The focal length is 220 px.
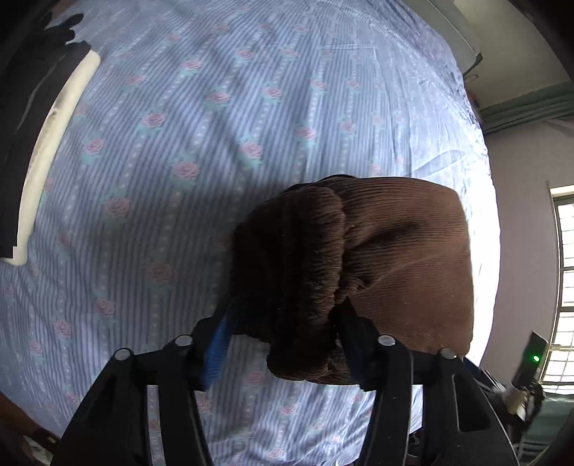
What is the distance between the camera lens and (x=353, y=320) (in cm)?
8.7

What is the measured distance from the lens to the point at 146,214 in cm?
16.4

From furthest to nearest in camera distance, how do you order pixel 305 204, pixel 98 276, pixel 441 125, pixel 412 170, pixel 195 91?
pixel 441 125 → pixel 412 170 → pixel 195 91 → pixel 98 276 → pixel 305 204

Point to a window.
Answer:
(563, 269)

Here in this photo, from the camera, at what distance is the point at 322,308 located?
0.097 metres

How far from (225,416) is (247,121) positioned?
1.046 feet

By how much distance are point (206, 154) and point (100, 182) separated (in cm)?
10.8

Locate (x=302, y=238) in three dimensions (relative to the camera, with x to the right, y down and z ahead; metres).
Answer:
(0.009, -0.002, 0.104)

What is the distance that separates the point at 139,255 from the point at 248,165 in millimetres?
131

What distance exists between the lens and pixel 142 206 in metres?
0.162

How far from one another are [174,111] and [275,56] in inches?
6.27

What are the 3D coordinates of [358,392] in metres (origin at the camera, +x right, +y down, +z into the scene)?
(0.108, 0.216, 0.253)

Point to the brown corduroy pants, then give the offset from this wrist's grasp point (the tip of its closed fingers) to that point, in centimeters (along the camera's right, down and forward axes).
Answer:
(377,258), offset (4.9, -2.7, -2.3)

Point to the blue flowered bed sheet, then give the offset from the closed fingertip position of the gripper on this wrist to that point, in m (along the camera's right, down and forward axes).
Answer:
(179,143), offset (-0.097, -0.128, 0.044)

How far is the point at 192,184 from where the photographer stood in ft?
0.589

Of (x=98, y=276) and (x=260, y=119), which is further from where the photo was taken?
(x=260, y=119)

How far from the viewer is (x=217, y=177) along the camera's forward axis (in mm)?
188

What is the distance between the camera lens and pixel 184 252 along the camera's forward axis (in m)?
0.176

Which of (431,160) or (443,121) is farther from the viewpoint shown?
(443,121)

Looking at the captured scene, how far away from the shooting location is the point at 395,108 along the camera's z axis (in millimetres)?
304

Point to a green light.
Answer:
[535, 358]
